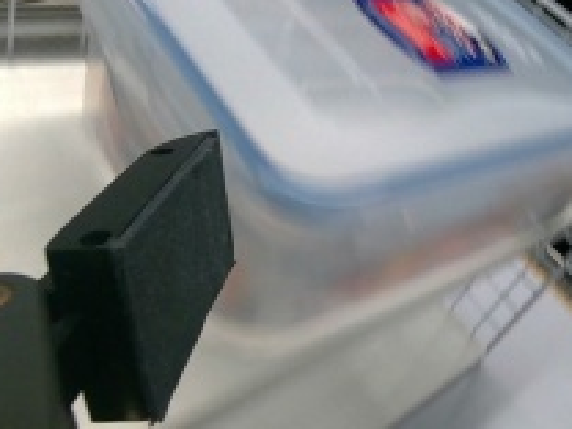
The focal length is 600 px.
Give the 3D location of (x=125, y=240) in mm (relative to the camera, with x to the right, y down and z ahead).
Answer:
(-19, 3, 78)

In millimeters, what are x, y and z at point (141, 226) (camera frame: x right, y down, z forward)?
(-18, 1, 82)

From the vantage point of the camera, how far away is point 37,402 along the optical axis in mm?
59

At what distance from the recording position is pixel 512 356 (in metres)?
0.471

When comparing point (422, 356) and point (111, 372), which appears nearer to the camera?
point (111, 372)

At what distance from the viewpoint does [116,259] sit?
0.252ft

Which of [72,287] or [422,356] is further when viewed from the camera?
[422,356]

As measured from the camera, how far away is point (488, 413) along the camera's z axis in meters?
0.426

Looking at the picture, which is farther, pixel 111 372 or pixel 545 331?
pixel 545 331

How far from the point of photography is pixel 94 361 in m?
0.083

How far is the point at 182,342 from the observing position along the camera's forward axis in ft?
0.313

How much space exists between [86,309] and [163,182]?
22mm

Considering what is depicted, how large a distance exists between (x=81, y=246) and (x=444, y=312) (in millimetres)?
439

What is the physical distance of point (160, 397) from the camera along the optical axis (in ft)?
0.287

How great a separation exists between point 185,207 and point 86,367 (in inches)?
1.06

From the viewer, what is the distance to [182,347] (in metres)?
0.095
